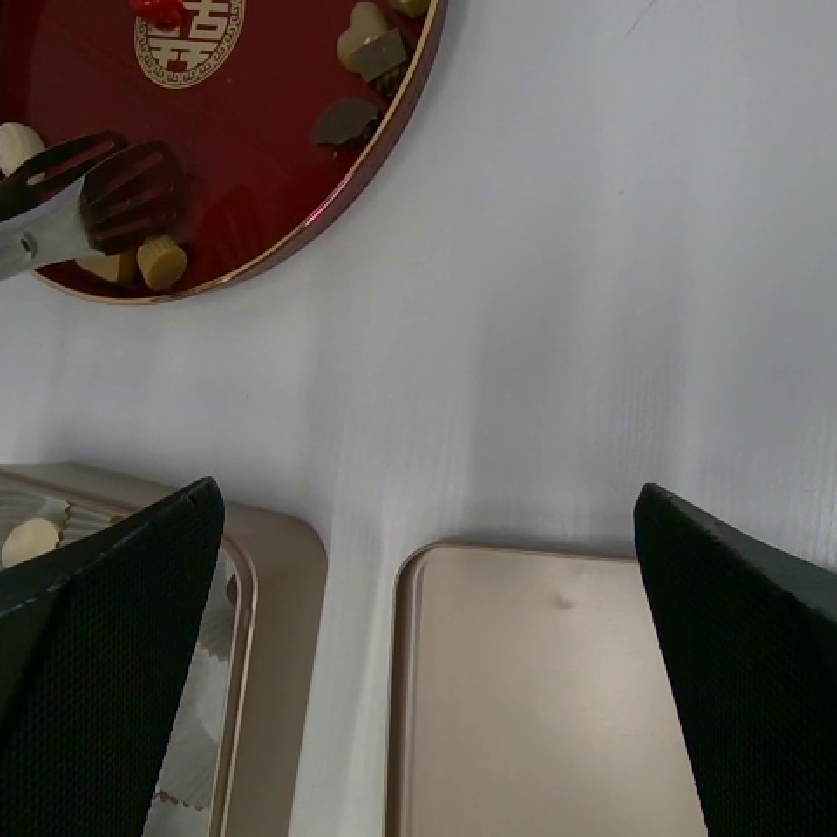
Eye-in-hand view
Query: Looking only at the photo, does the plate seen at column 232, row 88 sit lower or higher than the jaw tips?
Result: Higher
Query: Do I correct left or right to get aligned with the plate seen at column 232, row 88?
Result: Left
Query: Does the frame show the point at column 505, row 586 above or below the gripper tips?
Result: Below
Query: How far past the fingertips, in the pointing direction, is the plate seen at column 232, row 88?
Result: 26 centimeters
